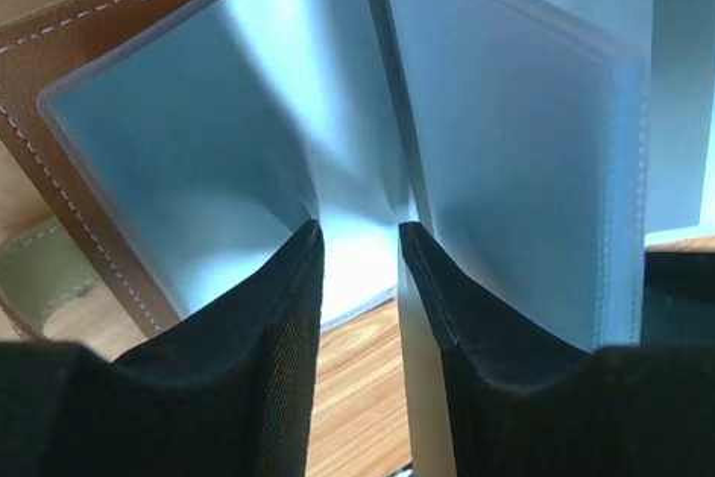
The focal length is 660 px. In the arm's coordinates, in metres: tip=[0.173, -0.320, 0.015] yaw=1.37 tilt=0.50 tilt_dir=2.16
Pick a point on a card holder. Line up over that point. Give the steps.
Card holder: pixel (14, 58)
Going straight down, the gripper lands at: (353, 225)
Gap right in the image ≈ -0.061 m
Gap up in the image ≈ 0.048 m
Image right, in the arm's axes = (cos(yaw), sin(yaw)) = (cos(1.37), sin(1.37)) = (0.199, 0.980)
Image up, in the arm's axes = (-sin(yaw), cos(yaw)) = (-0.980, 0.199)
Move = gap right × image right + gap up × image up = -0.061 × (0.199, 0.980) + 0.048 × (-0.980, 0.199) = (-0.059, -0.050) m
Target = tip + move = (0.173, -0.320) + (-0.059, -0.050) = (0.114, -0.370) m
Length of the move = √((-0.059)² + (-0.050)²) = 0.077 m
Already lined up (within 0.02 m)? 0.077 ≥ 0.02, so no
